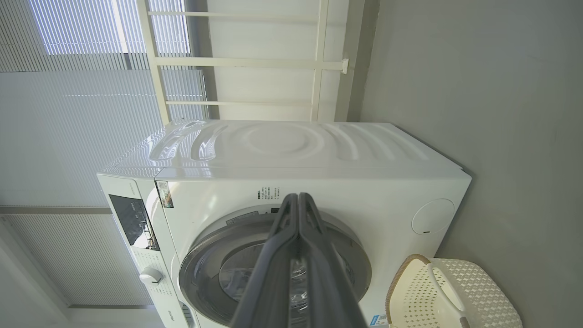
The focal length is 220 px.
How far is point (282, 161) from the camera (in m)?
0.488
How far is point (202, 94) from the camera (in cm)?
108.5
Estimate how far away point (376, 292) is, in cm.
62.6
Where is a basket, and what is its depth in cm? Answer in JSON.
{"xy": [432, 301], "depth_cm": 58.2}
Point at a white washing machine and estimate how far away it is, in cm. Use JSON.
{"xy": [197, 187], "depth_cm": 42.9}
